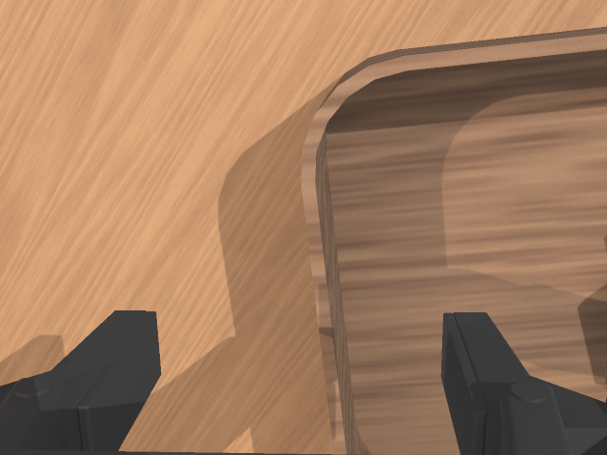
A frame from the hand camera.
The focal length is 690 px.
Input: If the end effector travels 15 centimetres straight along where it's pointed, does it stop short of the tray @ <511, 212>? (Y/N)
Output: N
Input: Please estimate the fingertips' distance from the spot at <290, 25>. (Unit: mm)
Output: Around 106 millimetres, I'd say.
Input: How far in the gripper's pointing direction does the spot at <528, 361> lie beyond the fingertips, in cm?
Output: About 8.5 centimetres along the axis.
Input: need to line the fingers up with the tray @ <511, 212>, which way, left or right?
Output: I'd say right.
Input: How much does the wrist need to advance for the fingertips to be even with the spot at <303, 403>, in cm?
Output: Approx. 8.9 centimetres.
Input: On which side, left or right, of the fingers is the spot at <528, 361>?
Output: right
